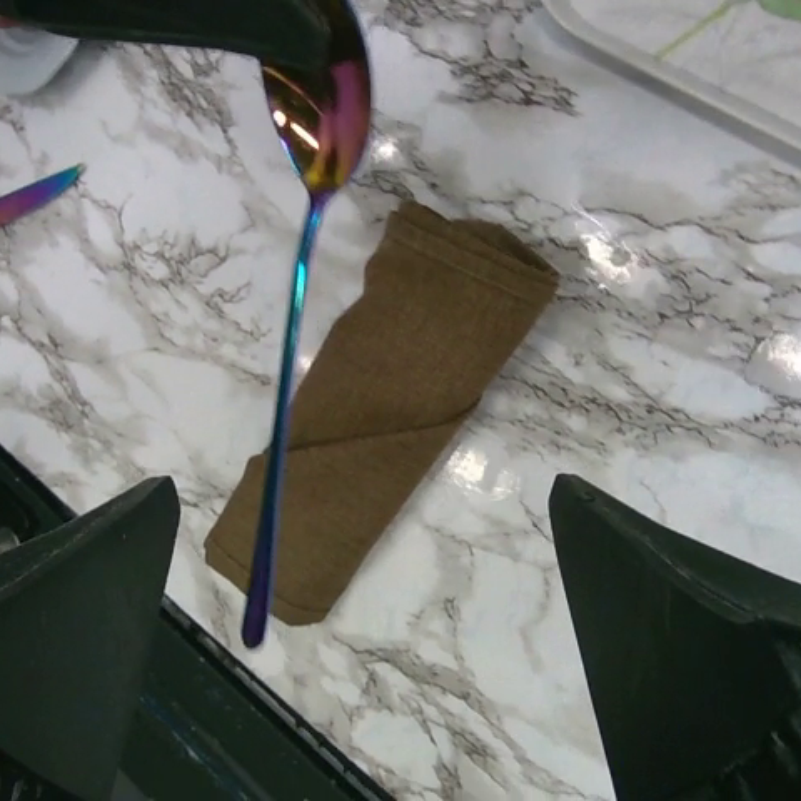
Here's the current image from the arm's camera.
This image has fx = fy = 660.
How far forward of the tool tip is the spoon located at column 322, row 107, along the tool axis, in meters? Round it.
Something like 0.08 meters.
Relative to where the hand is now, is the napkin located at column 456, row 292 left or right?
The answer is right.
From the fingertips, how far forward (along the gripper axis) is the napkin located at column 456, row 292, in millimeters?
Approx. 155 millimeters.
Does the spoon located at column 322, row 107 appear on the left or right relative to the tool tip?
My answer: left.
